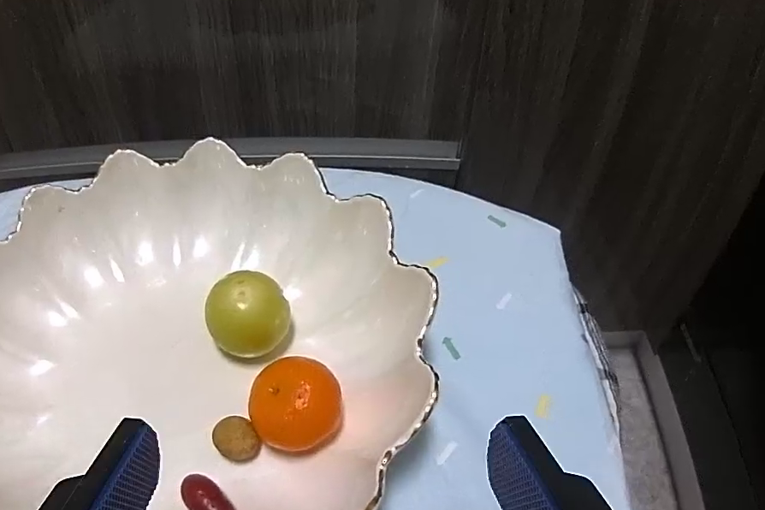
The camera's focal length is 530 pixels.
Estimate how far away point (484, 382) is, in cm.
29.0
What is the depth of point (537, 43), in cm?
44.8
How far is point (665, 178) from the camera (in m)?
0.551
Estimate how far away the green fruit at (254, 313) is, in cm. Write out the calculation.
True span ≈ 4.7 cm
Edge pixels: (206, 324), (289, 307)
Span in the image = sqrt((289 - 206)^2 + (324 - 307)^2) = 85 px
Depth = focal length * true span / span in the image = 530 * 4.7 / 85 = 29.3 cm
